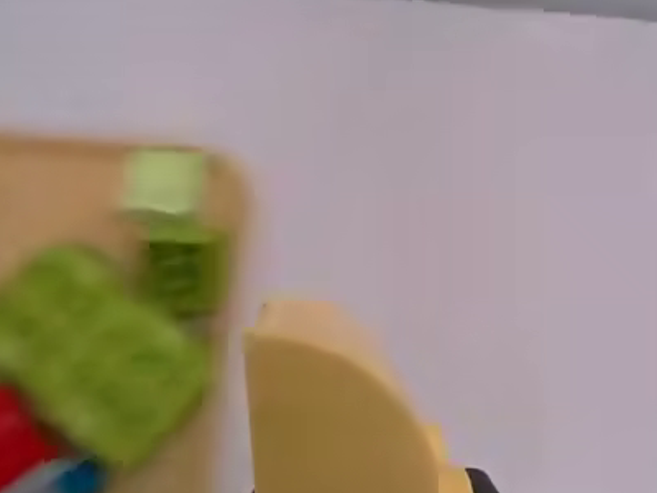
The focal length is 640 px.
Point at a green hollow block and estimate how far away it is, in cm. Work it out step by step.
Location: (109, 368)
Opposite edges: (9, 280), (173, 429)
Span in pixels = √((173 − 9)² + (429 − 280)²) = 222 px
Physical span ≈ 9.1 cm
Depth = focal length × physical span / span in pixels = 640 × 9.1 / 222 = 26.2 cm
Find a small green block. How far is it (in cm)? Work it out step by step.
Location: (163, 179)
Opposite edges: (126, 176), (204, 186)
Span in pixels = √((204 − 126)² + (186 − 176)²) = 79 px
Physical span ≈ 3.6 cm
Depth = focal length × physical span / span in pixels = 640 × 3.6 / 79 = 29.2 cm
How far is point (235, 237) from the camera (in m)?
0.299
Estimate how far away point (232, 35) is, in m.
0.361
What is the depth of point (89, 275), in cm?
25.9
